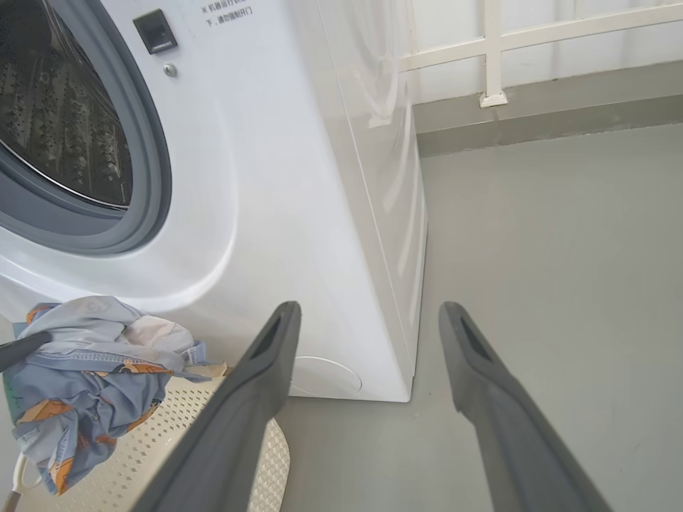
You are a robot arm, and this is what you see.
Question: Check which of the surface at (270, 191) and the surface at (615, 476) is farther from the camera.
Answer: surface at (615, 476)

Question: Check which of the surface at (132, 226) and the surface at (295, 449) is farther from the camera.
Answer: surface at (295, 449)

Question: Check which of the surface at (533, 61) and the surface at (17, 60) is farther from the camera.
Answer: surface at (533, 61)

